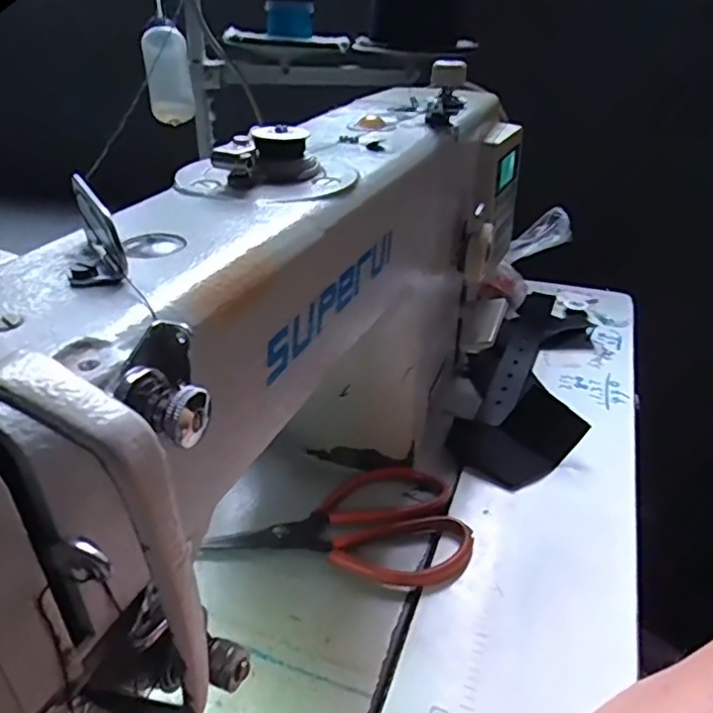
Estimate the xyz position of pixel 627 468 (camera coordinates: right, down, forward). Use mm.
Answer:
(184, 76, 423)

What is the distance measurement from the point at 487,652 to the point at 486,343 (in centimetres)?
20.3

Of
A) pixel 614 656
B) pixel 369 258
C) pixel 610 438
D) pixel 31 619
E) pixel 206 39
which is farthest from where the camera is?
pixel 206 39

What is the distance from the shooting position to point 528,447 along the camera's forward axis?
17.63 inches

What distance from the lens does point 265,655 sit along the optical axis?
31.0 centimetres

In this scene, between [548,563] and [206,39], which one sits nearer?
[548,563]

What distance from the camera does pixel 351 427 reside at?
0.41 meters

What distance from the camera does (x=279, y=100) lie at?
28.17 inches

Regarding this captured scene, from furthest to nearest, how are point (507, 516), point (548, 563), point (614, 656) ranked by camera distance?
point (507, 516), point (548, 563), point (614, 656)

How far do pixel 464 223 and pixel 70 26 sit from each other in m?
0.65

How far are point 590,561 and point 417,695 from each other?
0.427 feet

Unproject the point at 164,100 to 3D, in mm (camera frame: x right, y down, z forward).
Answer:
(-196, -262, 628)

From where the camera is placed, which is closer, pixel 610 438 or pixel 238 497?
pixel 238 497

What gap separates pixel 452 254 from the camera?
43.2cm

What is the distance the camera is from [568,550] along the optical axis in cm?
36.7

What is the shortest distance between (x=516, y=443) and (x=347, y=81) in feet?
1.45

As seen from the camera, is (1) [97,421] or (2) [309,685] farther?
(2) [309,685]

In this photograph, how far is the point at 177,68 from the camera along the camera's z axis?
0.62m

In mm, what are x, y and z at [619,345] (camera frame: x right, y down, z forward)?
(243, -10, 576)

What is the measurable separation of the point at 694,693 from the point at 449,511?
17.3 cm

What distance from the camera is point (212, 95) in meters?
0.68

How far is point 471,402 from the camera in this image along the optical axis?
1.686ft

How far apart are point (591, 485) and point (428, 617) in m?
0.15
